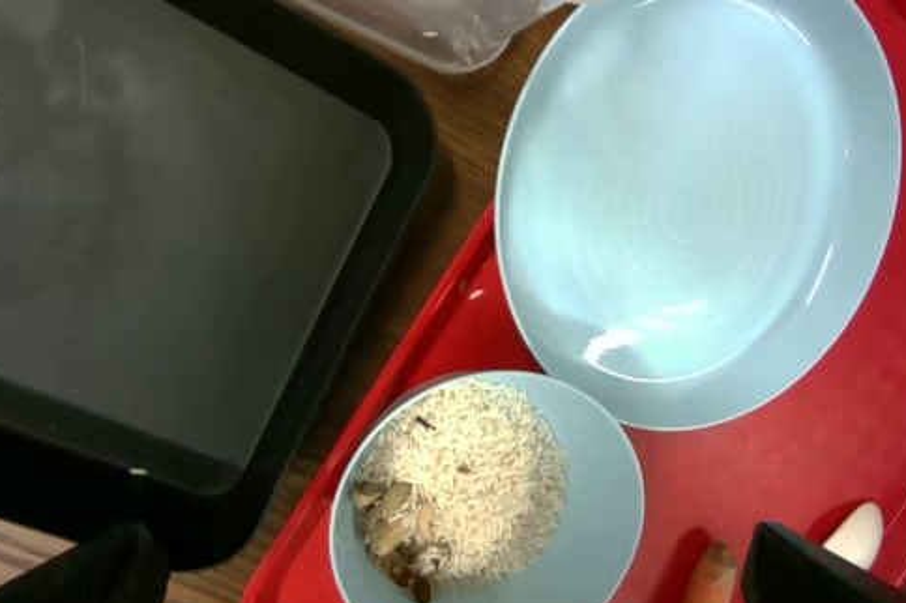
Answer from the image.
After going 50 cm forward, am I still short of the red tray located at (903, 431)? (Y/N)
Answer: N.
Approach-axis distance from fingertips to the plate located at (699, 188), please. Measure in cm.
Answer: 19.2
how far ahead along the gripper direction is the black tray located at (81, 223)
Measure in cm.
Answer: 14.4
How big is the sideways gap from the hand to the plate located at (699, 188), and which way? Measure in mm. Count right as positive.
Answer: +106
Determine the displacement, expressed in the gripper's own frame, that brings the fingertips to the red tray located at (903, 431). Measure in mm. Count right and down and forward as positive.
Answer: [+236, +109, +191]
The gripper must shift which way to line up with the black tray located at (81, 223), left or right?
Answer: left
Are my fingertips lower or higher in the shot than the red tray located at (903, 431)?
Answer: Lower.
